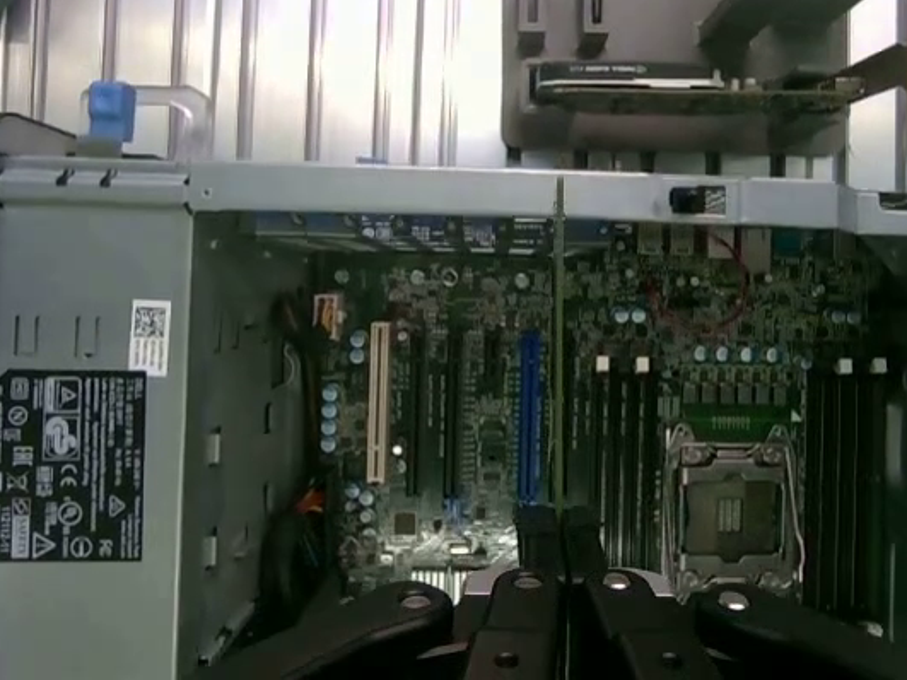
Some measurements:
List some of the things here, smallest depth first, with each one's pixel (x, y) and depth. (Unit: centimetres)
1. blue plastic object: [110, 105], 23.1 cm
2. blue plastic object: [530, 342], 37.1 cm
3. green computer motherboard: [653, 378], 37.8 cm

